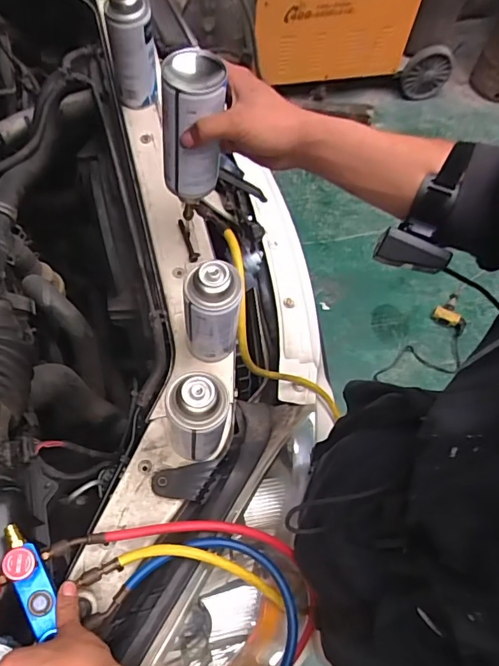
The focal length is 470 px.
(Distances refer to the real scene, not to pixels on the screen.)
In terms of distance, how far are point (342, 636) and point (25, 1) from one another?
144.2 cm

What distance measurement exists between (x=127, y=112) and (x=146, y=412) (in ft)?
1.670

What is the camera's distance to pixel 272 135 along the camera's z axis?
20.57 inches

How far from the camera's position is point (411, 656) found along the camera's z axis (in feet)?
1.203

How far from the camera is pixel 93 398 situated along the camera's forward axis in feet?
2.794

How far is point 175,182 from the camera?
0.581 m

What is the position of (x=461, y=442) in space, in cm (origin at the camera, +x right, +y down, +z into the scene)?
(15.0, 8.7, 35.0)

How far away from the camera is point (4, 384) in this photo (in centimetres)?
56.5

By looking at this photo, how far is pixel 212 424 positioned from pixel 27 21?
128.4cm

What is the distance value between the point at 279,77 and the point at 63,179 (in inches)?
54.74

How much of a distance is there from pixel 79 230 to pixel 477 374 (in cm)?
125.2

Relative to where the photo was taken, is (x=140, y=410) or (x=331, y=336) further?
(x=331, y=336)

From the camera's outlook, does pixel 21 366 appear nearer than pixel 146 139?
Yes

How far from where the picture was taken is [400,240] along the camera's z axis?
1.707 ft

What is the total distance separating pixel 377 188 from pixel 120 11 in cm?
46.9

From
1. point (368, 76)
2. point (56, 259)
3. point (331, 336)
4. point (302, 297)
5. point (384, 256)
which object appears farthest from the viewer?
point (368, 76)

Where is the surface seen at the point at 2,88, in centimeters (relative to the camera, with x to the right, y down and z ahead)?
(-53.9, -49.7, 106.3)

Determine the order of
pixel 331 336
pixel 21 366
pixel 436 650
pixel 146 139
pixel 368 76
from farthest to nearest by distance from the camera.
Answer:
pixel 368 76 > pixel 331 336 > pixel 146 139 > pixel 21 366 > pixel 436 650

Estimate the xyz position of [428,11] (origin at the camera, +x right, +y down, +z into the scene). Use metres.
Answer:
(0.712, -1.271, 2.360)

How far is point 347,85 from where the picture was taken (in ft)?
8.373

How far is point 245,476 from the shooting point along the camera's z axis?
0.528 m

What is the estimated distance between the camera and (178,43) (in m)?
1.219

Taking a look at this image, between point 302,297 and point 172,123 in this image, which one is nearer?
point 172,123
